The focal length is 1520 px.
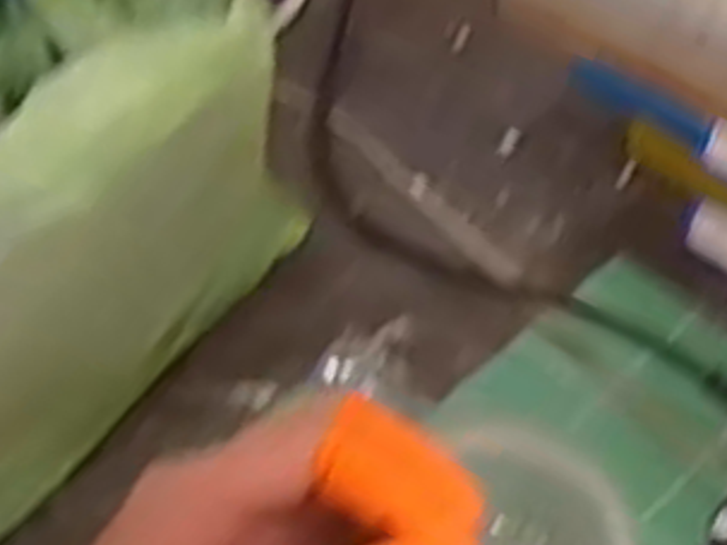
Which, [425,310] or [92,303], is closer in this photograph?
[92,303]

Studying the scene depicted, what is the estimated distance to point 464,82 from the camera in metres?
0.729

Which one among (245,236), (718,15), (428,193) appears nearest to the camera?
(718,15)

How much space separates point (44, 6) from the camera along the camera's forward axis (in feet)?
2.130

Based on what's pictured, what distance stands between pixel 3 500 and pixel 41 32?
0.199 meters

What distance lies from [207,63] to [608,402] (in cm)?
20.9

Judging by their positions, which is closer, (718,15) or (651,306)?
(718,15)

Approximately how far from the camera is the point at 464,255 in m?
0.671

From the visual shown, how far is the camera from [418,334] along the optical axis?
0.637 meters

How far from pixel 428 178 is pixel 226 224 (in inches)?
4.84

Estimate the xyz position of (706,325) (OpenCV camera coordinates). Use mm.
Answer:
(146, 22, 641)

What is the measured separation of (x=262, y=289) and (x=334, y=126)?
9.9cm

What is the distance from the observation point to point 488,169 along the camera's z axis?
701 mm

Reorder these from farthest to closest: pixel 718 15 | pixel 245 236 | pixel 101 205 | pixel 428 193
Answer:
pixel 428 193 → pixel 245 236 → pixel 101 205 → pixel 718 15

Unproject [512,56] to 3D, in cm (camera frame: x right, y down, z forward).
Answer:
(7.2, -10.5, 73.5)

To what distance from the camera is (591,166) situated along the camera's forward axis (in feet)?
2.299

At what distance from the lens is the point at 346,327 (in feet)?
2.074

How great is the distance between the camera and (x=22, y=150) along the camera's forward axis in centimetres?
55.7

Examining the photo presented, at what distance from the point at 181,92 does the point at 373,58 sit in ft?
0.582

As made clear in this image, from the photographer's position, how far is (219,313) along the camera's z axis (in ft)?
2.066

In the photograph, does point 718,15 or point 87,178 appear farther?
point 87,178

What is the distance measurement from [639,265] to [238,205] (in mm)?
179

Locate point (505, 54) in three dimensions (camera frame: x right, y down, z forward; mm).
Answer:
(69, -106, 738)
